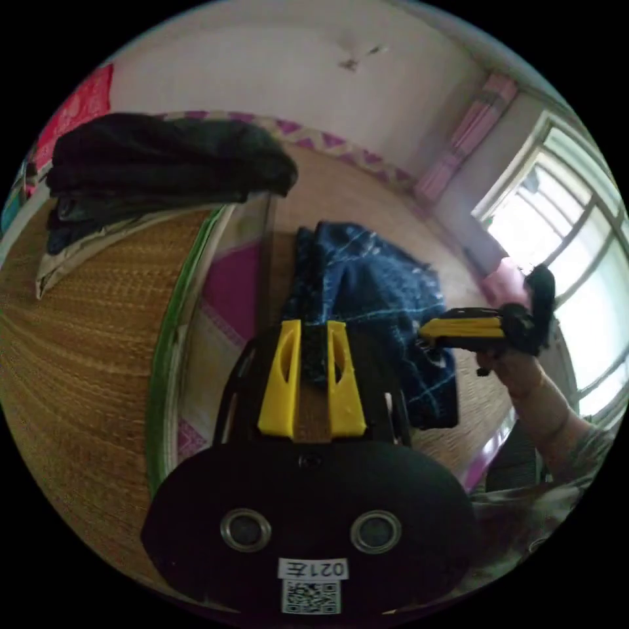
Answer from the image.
Let me know the depth of pixel <191, 196>. In centimeters, please. Format: JSON
=> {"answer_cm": 20.8}
What depth does the camera see pixel <398, 213> at, in centimeters? Format: JSON
=> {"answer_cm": 84.1}
Camera-to-pixel <225, 288> range, in centimeters? Format: JSON
=> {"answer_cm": 24.2}
How far off is pixel <428, 242> from whoever took this picture, in centimeters? Format: JSON
=> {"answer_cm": 76.7}
I need the actual distance from pixel <398, 213> to pixel <225, 288>, not the on-screen one. In centimeters, please. Format: JSON
=> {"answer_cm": 98.1}
Any idea how far pixel <428, 242> is from pixel <188, 291>, in centimeters? Format: JSON
=> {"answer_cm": 97.6}
I want to know how far pixel <152, 316> is from the camera. In centimeters, please. Format: JSON
=> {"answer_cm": 15.9}
How far into the scene is pixel <188, 291>, counting from the camera, in centimeters? Format: JSON
=> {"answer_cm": 19.6}
